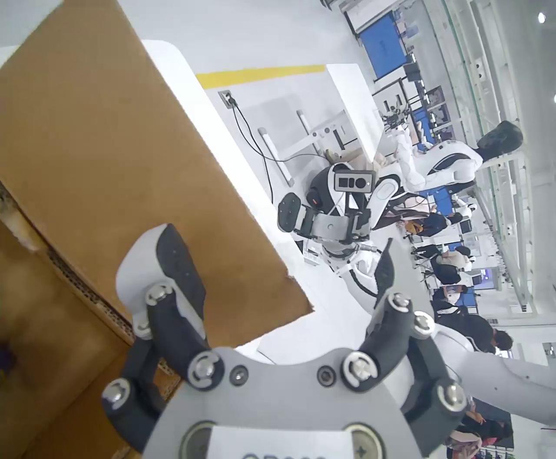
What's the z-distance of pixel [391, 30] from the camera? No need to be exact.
5.2 meters
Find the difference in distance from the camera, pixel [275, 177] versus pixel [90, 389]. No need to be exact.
1.4 meters
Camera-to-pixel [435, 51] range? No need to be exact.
5.2 meters
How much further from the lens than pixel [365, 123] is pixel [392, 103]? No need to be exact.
0.7 meters
